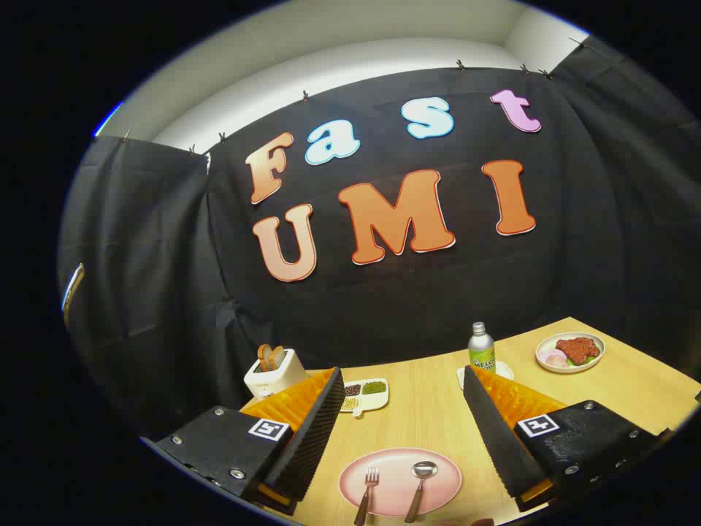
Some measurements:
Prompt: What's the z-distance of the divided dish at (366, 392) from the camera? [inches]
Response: 21.4 inches or so.

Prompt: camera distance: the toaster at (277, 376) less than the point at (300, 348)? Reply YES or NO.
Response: YES

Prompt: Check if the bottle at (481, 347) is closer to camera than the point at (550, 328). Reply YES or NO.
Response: YES

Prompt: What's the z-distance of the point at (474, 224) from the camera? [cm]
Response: It's 70.2 centimetres away.

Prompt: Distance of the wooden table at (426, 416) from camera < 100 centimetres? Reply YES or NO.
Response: YES

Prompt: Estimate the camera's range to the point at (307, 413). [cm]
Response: About 9.0 centimetres from the camera.

